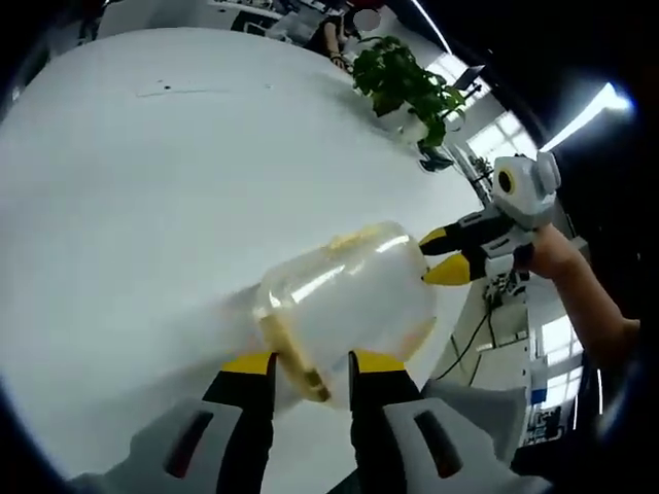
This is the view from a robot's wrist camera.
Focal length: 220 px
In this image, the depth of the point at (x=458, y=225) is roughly 23.2 cm.
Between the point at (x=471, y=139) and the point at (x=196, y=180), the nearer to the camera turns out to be the point at (x=196, y=180).
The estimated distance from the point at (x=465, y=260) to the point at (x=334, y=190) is 20.1 cm.
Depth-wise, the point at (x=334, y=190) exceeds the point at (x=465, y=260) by 12.9 cm.
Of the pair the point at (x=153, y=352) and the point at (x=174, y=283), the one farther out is the point at (x=174, y=283).
